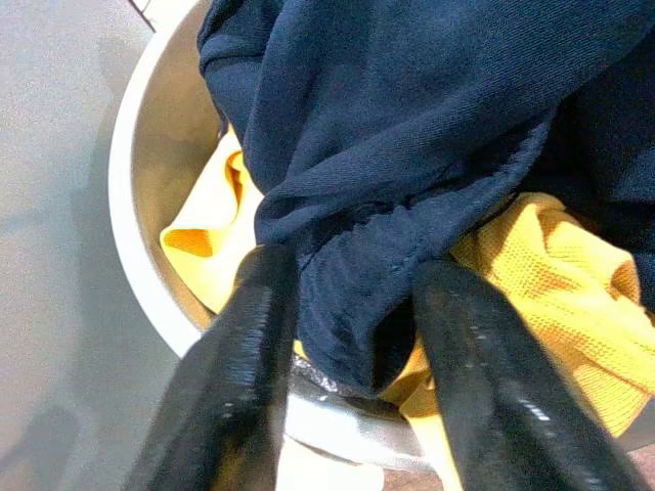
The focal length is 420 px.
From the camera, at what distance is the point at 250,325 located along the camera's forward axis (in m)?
0.066

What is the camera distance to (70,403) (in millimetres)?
207

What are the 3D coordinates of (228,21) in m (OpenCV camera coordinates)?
(-0.041, -0.091, 0.163)

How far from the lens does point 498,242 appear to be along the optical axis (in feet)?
0.362

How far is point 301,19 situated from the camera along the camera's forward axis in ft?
0.386

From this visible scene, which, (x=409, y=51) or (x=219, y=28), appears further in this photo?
(x=219, y=28)

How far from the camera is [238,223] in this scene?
0.623 feet

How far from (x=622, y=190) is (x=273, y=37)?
0.109 meters

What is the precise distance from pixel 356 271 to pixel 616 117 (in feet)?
0.240

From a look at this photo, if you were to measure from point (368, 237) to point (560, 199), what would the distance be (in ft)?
0.173

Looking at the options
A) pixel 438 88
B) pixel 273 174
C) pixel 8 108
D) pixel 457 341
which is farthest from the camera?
pixel 8 108

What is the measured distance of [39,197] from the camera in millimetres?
210

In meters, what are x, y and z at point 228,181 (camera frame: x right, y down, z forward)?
(-0.048, -0.031, 0.193)

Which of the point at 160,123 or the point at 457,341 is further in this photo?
the point at 160,123

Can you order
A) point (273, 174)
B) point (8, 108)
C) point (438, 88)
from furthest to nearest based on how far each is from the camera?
point (8, 108)
point (273, 174)
point (438, 88)

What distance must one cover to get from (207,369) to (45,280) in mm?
190

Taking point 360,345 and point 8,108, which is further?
point 8,108

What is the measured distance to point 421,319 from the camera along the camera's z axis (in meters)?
0.089

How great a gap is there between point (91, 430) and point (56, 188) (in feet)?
0.432

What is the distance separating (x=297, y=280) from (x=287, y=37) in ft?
0.253

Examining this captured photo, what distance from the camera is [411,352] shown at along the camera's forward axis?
0.374ft

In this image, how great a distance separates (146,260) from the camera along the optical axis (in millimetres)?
193

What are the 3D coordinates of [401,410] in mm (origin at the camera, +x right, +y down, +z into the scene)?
(21, 49, 120)
